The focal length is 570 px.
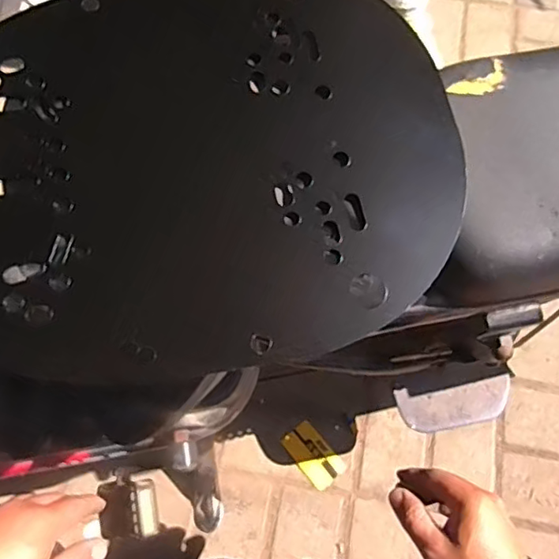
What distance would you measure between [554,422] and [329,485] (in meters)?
0.343

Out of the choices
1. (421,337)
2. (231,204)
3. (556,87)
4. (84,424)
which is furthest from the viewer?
(421,337)

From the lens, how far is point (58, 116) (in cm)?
26.9

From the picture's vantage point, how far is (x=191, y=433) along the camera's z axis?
554 millimetres

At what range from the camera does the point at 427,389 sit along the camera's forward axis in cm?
66.6

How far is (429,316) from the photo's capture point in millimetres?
363

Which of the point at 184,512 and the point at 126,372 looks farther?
the point at 184,512

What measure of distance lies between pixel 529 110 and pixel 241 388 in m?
0.349

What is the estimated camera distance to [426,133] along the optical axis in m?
0.268

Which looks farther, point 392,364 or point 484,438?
point 484,438

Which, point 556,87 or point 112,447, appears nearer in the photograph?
point 556,87

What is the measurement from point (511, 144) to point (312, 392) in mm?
558

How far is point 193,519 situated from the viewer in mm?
779

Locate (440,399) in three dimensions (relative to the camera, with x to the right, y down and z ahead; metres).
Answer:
(0.190, 0.141, 0.662)

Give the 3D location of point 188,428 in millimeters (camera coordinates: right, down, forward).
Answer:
(-86, 141, 539)

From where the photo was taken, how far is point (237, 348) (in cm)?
52.6

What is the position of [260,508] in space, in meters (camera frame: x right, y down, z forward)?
(-0.025, 0.317, 0.783)

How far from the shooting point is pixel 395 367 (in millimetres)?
669

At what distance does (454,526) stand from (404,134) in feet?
1.009

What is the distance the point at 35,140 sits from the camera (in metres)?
0.263

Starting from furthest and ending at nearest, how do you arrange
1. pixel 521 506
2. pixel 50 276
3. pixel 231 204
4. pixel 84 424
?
pixel 521 506 > pixel 84 424 > pixel 231 204 > pixel 50 276

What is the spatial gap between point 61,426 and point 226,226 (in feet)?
0.797

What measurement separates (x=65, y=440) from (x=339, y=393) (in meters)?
0.411
